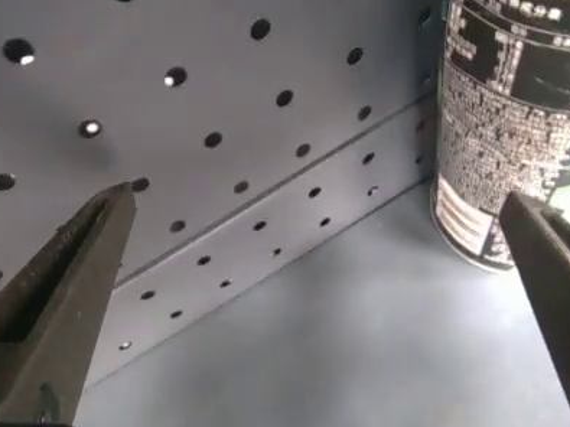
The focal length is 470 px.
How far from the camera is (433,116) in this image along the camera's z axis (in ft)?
0.622

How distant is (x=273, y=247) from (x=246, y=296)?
0.030 m

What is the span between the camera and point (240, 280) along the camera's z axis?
204mm

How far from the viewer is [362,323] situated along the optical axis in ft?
0.650

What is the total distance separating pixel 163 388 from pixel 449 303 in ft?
0.415

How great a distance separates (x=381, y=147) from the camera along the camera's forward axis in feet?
0.611

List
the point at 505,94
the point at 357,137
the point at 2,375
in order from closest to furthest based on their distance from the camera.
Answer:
the point at 2,375 < the point at 505,94 < the point at 357,137

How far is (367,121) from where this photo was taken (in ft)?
0.562

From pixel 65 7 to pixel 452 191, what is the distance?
143mm

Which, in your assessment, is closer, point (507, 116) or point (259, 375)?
point (507, 116)

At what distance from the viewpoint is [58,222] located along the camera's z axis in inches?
5.17

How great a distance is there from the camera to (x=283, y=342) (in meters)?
0.200

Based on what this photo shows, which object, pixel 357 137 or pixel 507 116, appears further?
pixel 357 137

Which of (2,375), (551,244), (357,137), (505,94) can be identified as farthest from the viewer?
(357,137)

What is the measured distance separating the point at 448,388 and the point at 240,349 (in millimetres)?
86

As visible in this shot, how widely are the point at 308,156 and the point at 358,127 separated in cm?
2.1

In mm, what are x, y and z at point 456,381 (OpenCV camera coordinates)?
(67, 65, 181)

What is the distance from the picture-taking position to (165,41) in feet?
0.366

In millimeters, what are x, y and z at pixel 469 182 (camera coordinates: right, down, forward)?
(66, -11, 170)

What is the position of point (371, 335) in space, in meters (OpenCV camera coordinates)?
(0.036, 0.051, 0.195)

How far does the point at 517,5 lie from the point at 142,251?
129 mm

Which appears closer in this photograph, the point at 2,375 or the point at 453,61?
the point at 2,375

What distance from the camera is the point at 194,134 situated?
0.443 ft
